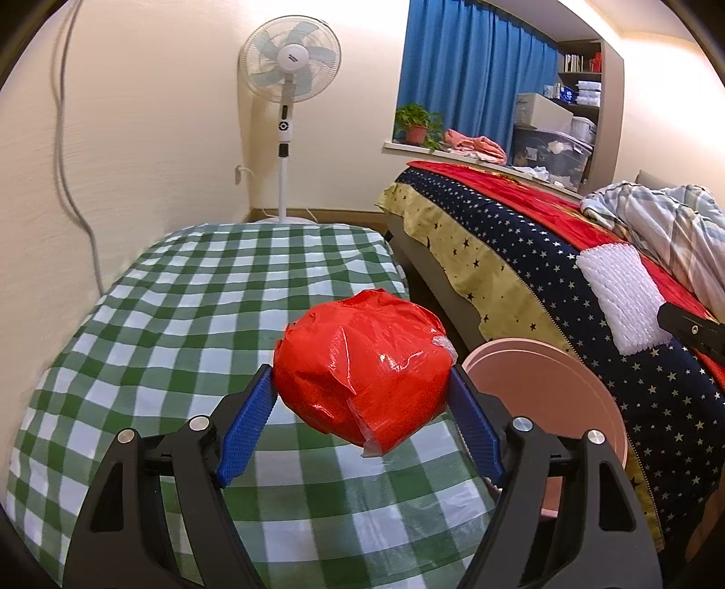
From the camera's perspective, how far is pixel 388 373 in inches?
3.86

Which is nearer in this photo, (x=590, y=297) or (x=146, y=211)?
(x=590, y=297)

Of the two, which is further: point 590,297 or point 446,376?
point 590,297

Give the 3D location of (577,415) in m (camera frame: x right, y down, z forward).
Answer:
(0.305, 0.170, 0.281)

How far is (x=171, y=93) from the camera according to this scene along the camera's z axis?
389 millimetres

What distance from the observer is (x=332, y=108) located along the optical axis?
1.229 m

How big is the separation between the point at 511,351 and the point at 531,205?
0.344 meters

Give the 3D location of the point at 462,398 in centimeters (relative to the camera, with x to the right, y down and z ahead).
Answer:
(3.7, 3.8, 9.4)

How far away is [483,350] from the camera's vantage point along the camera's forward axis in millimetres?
311

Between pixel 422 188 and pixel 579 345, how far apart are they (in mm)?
712

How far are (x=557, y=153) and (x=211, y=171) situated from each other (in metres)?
2.298

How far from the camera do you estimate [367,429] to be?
0.300ft

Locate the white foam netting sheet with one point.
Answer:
(625, 299)

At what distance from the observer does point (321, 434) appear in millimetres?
197

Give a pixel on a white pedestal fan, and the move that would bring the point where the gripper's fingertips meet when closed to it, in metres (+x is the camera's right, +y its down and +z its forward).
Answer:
(290, 68), offset (-0.292, -0.957, 0.695)

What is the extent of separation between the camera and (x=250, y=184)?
137.5 cm

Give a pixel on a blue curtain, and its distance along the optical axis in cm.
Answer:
[471, 68], 161.2 cm

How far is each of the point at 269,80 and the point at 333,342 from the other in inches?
50.02

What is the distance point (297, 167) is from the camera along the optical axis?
137.4 centimetres

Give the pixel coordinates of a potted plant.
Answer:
[417, 123]

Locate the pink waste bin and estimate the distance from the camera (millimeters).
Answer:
(567, 390), 304 millimeters

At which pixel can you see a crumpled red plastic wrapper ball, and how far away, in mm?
(363, 367), 98 mm

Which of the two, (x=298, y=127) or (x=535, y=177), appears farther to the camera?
(x=535, y=177)
